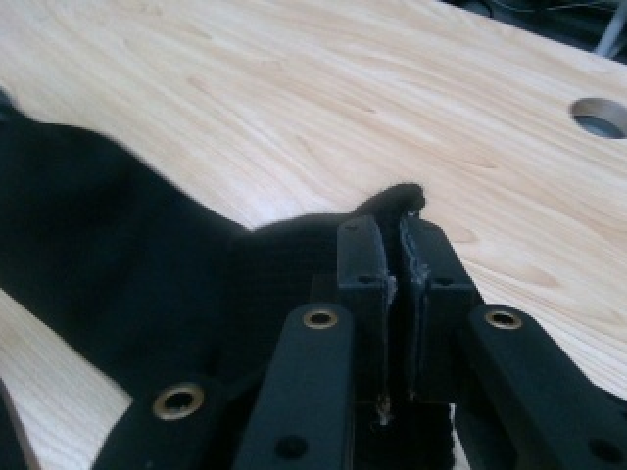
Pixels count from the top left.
(1) Need depth of the point at (624, 187) from the camera. (Unit: mm) Roughly is fine.
Solution: 261 mm
(2) Depth ordering question: the point at (488, 151) in front of the point at (44, 59) relative to the camera?
Solution: yes
(3) What depth does the camera see the point at (414, 412) at? (Unit: mm) Roughly is fine.
Solution: 86 mm
(4) Distance from camera: which is greater, the point at (551, 53) or the point at (453, 167)?
Solution: the point at (551, 53)
(5) Find the distance between the point at (177, 118) and the camera. (Unit: mm) Roughly is fine.
Solution: 321 mm
(6) If I drew a straight line from the point at (551, 53) to the point at (414, 412), how long would it be? (Unit: mm) Roughly is fine.
Solution: 381 mm
